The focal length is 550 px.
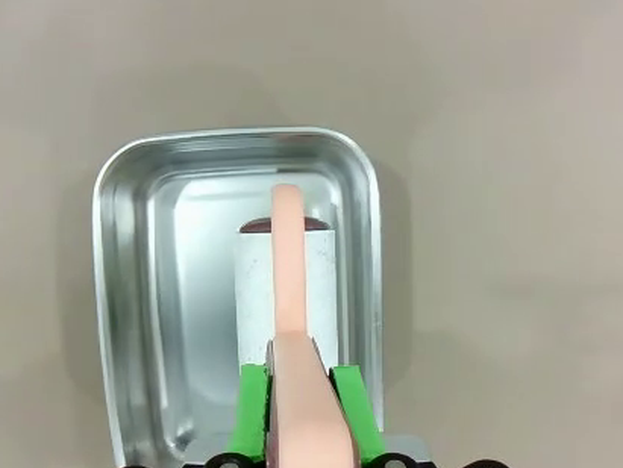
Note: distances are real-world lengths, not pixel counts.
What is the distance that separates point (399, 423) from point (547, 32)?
0.246 meters

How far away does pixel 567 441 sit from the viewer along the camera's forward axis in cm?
29.7

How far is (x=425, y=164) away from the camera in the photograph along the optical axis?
292 mm

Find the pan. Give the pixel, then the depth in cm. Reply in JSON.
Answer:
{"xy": [138, 290], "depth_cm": 27.8}

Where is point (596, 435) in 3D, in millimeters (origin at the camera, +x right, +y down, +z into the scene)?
(181, 125, 297)

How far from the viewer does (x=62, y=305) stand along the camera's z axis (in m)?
0.288

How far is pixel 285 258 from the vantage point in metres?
0.162

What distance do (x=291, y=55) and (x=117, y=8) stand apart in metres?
0.107

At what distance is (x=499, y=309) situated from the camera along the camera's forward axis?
0.965 ft

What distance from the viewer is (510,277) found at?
0.294 metres

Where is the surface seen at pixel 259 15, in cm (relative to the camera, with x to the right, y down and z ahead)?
(-2.9, -12.2, 28.8)

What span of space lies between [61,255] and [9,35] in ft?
0.461

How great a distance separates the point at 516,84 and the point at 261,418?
0.250 metres

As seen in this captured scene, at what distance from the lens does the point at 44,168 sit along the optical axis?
287 millimetres

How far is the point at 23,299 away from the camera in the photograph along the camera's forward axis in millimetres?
288
